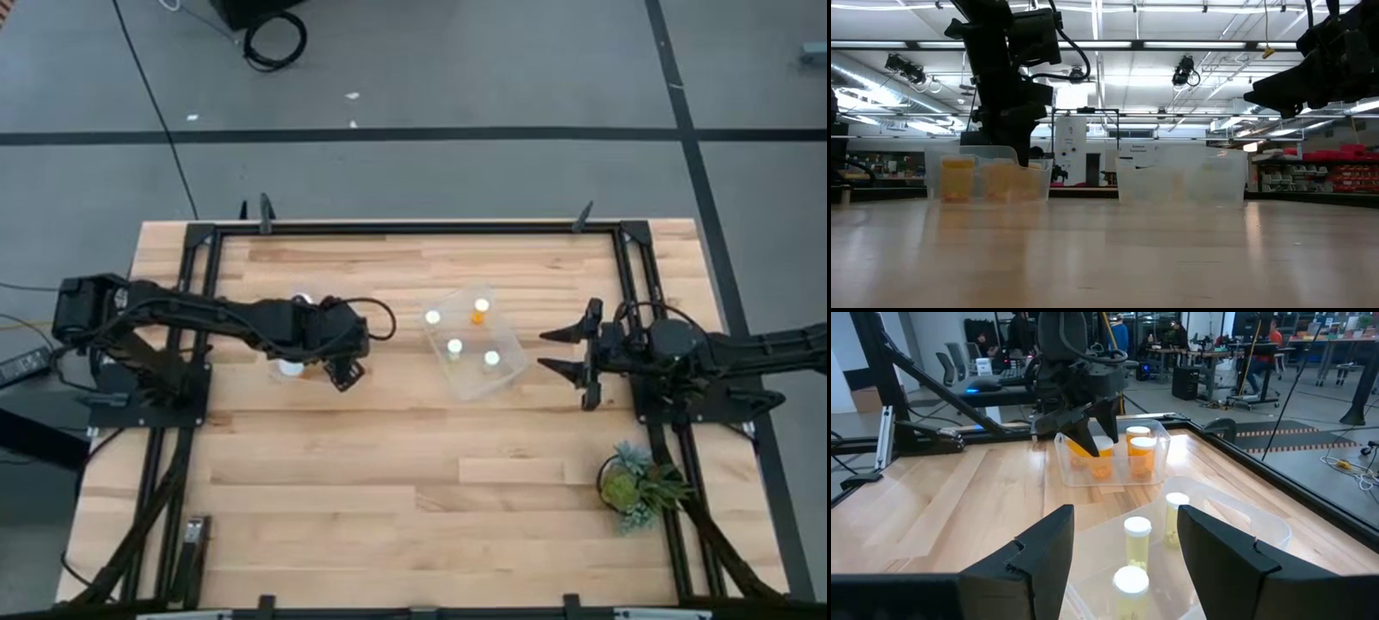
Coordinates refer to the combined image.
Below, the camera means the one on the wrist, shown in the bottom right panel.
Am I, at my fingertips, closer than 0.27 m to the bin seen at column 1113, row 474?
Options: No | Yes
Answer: No
